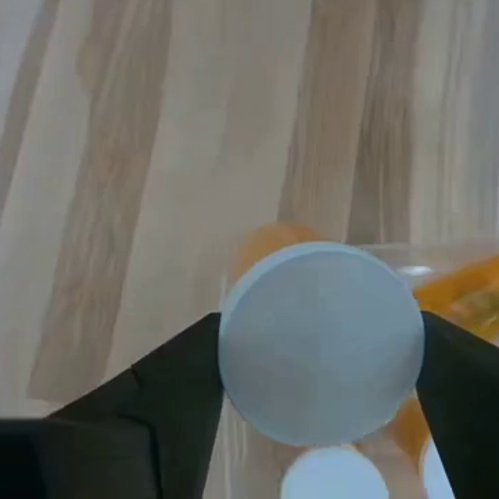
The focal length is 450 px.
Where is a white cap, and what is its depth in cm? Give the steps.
Pixel: (322, 338)
Opposite edges: (321, 243), (321, 445)
Span in pixels = 445 - 243 = 202 px
Actual span: about 4.5 cm
Depth = focal length * actual span / span in pixels = 450 * 4.5 / 202 = 10.0 cm
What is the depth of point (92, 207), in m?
0.288
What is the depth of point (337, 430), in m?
0.098
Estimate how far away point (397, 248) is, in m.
0.273
